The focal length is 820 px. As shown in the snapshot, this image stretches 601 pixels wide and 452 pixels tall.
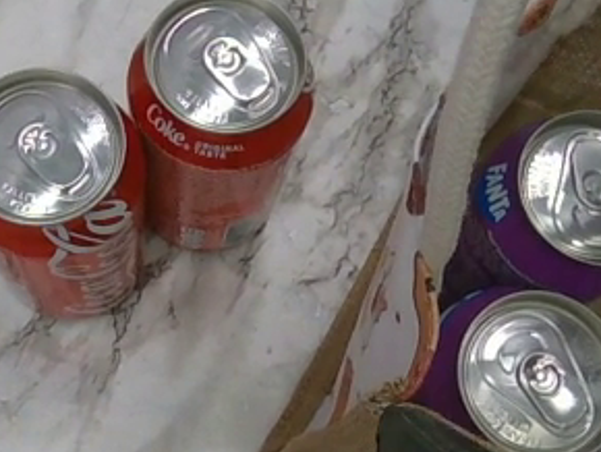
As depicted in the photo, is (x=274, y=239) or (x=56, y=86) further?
(x=274, y=239)

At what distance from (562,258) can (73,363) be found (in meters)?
0.20

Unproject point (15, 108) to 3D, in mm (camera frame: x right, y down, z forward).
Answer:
(-91, -38, 257)

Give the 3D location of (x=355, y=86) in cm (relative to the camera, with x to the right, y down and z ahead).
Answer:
(2.5, -6.7, 41.3)

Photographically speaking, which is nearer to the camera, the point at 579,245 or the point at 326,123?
the point at 579,245

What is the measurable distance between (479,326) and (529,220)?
0.04 m

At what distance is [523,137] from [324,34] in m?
0.16

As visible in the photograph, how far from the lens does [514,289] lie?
0.27 m

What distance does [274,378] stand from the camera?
0.36 metres

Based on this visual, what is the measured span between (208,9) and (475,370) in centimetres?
14.6

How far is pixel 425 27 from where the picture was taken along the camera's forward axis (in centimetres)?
43.1

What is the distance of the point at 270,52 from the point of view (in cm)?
28.0

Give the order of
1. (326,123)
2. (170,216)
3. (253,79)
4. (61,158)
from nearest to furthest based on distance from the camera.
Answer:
(61,158) → (253,79) → (170,216) → (326,123)

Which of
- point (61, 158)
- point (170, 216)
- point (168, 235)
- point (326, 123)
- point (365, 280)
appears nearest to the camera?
point (61, 158)

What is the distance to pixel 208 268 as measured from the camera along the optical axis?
0.37 meters

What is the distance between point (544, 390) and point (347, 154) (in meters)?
0.17

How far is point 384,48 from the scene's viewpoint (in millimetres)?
423

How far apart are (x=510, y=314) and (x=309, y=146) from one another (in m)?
0.16

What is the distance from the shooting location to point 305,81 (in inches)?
11.18

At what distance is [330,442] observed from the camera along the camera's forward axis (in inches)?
9.65

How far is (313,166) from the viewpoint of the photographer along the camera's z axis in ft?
1.29

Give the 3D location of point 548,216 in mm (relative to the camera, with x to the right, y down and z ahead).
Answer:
(79, -2, 278)

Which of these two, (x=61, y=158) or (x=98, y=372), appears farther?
(x=98, y=372)
